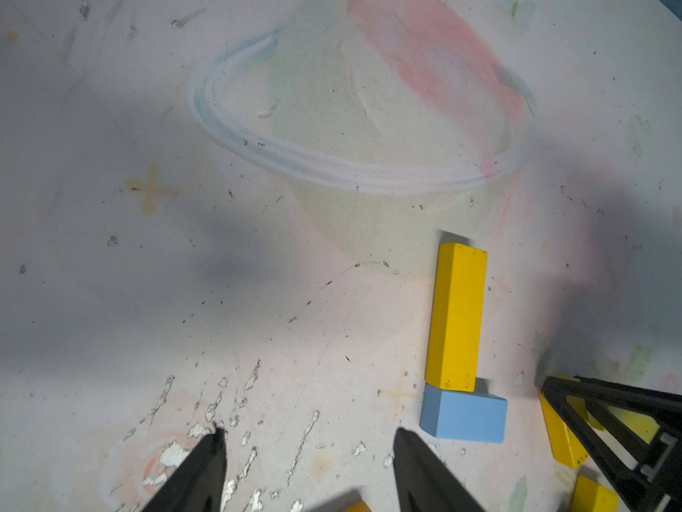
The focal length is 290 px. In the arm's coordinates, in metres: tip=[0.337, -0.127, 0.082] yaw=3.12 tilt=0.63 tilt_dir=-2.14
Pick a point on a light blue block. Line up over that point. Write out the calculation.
Light blue block: pixel (464, 417)
Where the gripper would land: (266, 375)
Error right in the image ~ 0.127 m
Error up in the image ~ -0.033 m
Image right, in the arm's axes = (cos(yaw), sin(yaw)) = (cos(3.12), sin(3.12)) = (-1.000, 0.022)
Image up, in the arm's axes = (-sin(yaw), cos(yaw)) = (-0.022, -1.000)
Move = error right * image right + error up * image up = 0.127 * (-1.000, 0.022) + (-0.033) * (-0.022, -1.000) = (-0.126, 0.036) m
New position = tip + move = (0.337, -0.127) + (-0.126, 0.036) = (0.211, -0.091) m
Distance to move = sqrt((-0.126)**2 + 0.036**2) = 0.131 m
Lined up to begin with (within 0.02 m)? 0.131 >= 0.02, so no
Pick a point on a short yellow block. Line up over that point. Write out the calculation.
Short yellow block: pixel (570, 454)
Where the gripper would land: (266, 375)
Error right in the image ~ 0.224 m
Error up in the image ~ -0.069 m
Image right, in the arm's axes = (cos(yaw), sin(yaw)) = (cos(3.12), sin(3.12)) = (-1.000, 0.022)
Image up, in the arm's axes = (-sin(yaw), cos(yaw)) = (-0.022, -1.000)
Move = error right * image right + error up * image up = 0.224 * (-1.000, 0.022) + (-0.069) * (-0.022, -1.000) = (-0.222, 0.074) m
New position = tip + move = (0.337, -0.127) + (-0.222, 0.074) = (0.115, -0.053) m
Distance to move = sqrt((-0.222)**2 + 0.074**2) = 0.234 m
Lined up to begin with (within 0.02 m)? 0.234 >= 0.02, so no
